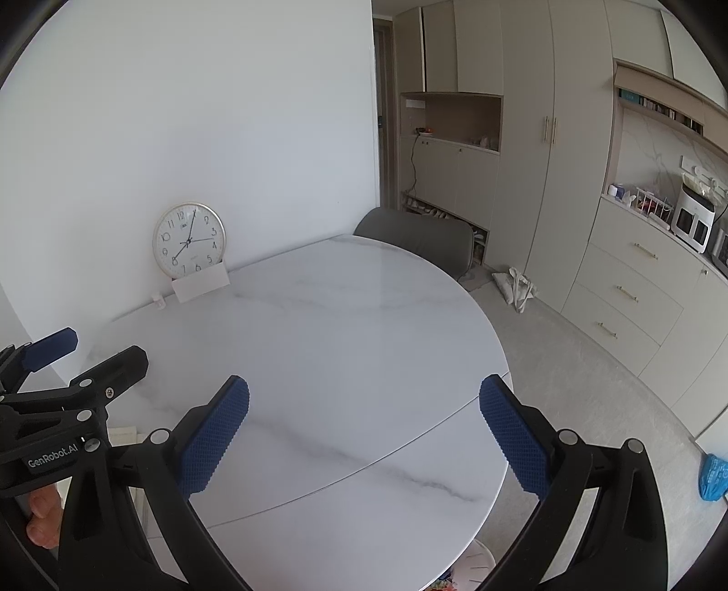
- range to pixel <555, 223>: 1473 mm
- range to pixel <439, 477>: 387 mm
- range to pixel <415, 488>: 377 mm
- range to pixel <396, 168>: 2702 mm
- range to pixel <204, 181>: 712 mm
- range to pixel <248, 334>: 675 mm
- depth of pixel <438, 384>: 540 mm
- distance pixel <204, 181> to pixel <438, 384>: 858 mm
